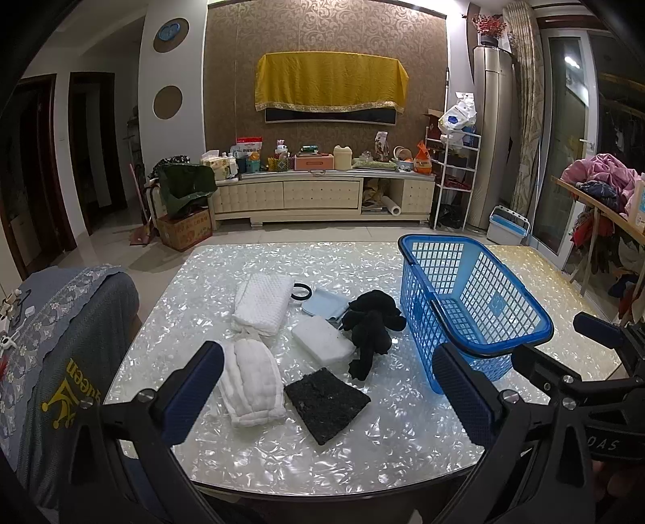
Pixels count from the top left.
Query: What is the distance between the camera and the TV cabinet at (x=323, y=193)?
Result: roughly 164.7 cm
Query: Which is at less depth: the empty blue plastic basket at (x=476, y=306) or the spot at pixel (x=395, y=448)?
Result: the spot at pixel (x=395, y=448)
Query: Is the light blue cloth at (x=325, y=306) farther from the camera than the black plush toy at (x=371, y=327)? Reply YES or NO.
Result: YES
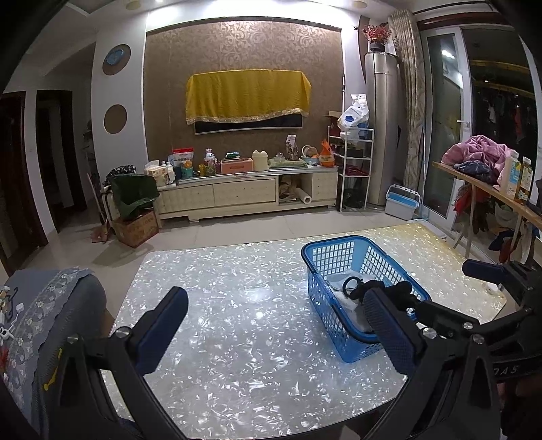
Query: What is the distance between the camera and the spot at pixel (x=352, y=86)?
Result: roughly 168.0 cm
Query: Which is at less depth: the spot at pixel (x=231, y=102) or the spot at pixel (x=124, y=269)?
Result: the spot at pixel (x=124, y=269)
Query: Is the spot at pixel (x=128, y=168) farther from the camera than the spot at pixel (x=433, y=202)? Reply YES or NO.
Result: NO
